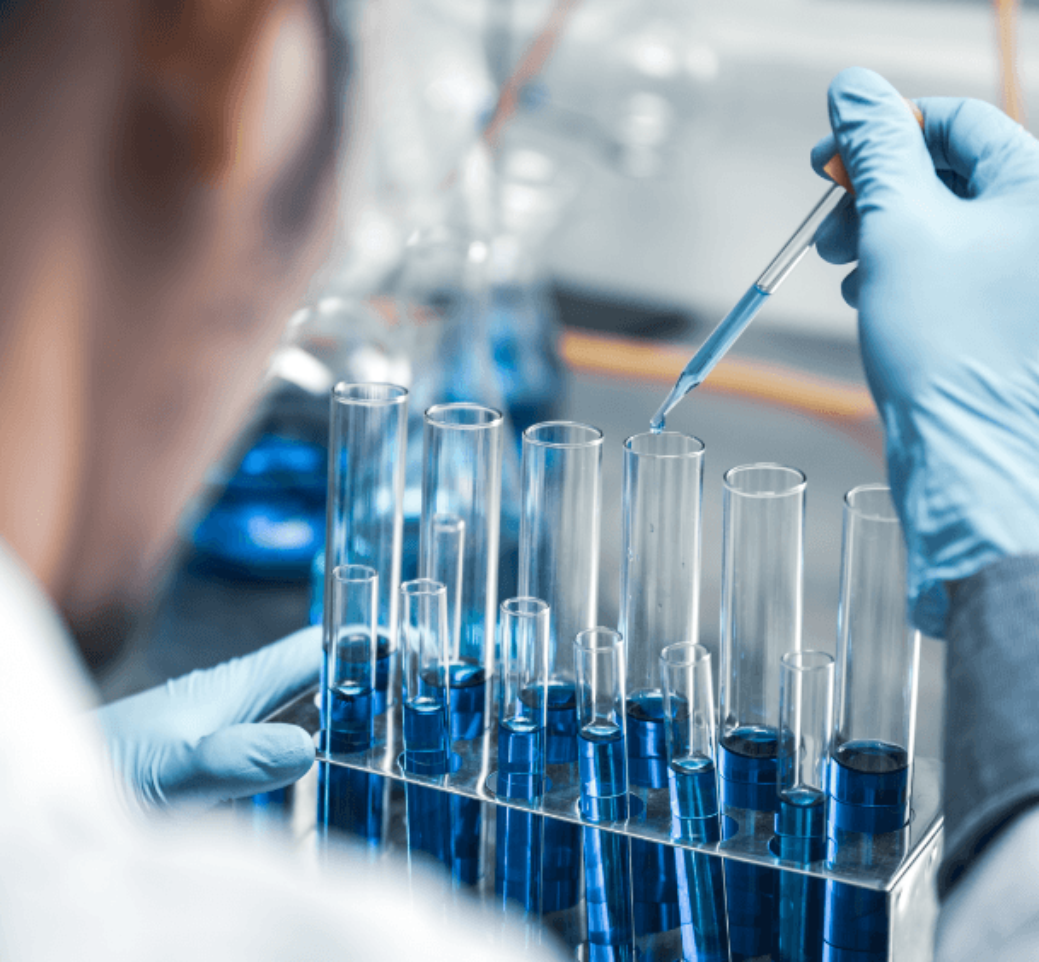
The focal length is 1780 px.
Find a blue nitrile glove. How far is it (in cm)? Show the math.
Position in the image: (214, 730)
Opposite edges: (116, 778), (316, 679)
Size in pixels = √((316 − 116)² + (778 − 679)²) = 223 px
Physical size ≈ 6.1 cm
Distance = focal length × physical size / size in pixels = 1780 × 6.1 / 223 = 48.7 cm
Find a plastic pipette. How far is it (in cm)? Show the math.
Position in the image: (760, 289)
Opposite edges: (650, 428), (910, 101)
Size in pixels = √((910 − 650)² + (428 − 101)²) = 418 px
Physical size ≈ 10.9 cm
Distance = focal length × physical size / size in pixels = 1780 × 10.9 / 418 = 46.4 cm
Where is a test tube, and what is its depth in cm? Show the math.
Position in the image: (645, 642)
Opposite edges: (650, 954), (666, 432)
Size in pixels = √((666 − 650)² + (954 − 432)²) = 522 px
Physical size ≈ 12.8 cm
Distance = focal length × physical size / size in pixels = 1780 × 12.8 / 522 = 43.6 cm
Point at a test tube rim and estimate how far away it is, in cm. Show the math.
Position in the image: (563, 444)
Opposite edges: (524, 434), (603, 435)
Size in pixels = √((603 − 524)² + (435 − 434)²) = 79 px
Physical size ≈ 2.0 cm
Distance = focal length × physical size / size in pixels = 1780 × 2.0 / 79 = 45.1 cm
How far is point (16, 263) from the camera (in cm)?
65.7
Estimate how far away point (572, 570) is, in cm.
44.9
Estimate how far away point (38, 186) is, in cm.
64.7
